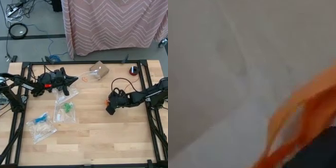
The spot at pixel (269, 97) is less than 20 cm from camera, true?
yes
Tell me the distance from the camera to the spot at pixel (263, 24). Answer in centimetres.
Somewhere near 11.6 cm.
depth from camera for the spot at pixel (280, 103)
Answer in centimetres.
Roughly 10.8 cm.
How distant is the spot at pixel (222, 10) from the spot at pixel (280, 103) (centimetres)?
That's roughly 3.9 cm.
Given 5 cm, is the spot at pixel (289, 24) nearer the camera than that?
no
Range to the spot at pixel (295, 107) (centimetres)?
10.6 cm from the camera.
